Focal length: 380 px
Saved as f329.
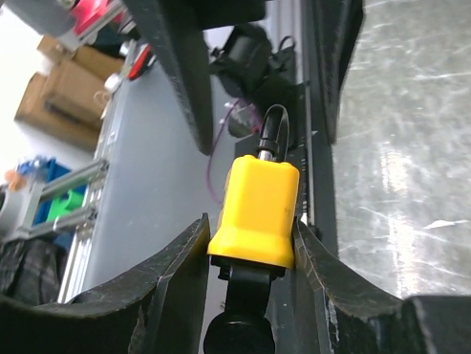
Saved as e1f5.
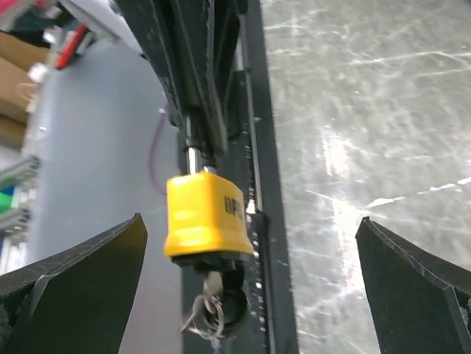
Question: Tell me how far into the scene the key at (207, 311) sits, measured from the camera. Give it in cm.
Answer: 16.6 cm

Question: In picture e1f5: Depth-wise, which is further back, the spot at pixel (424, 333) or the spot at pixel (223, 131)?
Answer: The spot at pixel (223, 131)

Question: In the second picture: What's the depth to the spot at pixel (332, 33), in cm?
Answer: 51.8 cm

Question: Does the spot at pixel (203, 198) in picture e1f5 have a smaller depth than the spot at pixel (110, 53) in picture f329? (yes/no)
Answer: Yes

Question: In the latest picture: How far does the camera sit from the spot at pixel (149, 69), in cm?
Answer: 72.2 cm

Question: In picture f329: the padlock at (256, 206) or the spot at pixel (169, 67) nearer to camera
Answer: The padlock at (256, 206)

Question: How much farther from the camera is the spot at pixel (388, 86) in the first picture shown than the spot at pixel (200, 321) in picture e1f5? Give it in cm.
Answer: 31.7 cm

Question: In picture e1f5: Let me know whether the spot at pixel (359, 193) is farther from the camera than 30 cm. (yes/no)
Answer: Yes

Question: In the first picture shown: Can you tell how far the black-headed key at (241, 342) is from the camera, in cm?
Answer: 11.4 cm

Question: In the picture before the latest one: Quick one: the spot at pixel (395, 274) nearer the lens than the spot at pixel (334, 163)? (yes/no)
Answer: Yes

